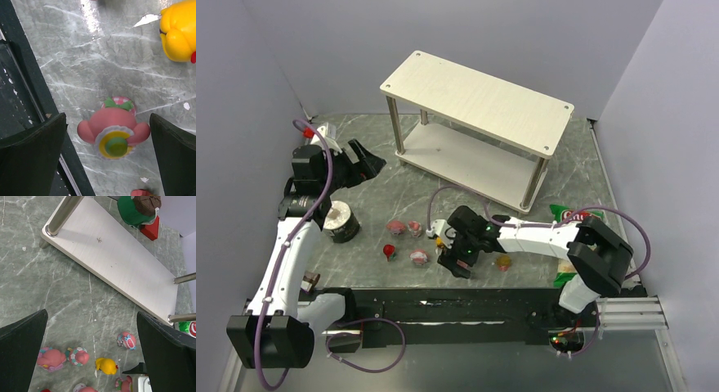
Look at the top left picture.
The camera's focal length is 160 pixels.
How far sideways must you move the gripper to be aligned with the yellow toy located at (190,30)? No need to be exact.
right 5 centimeters

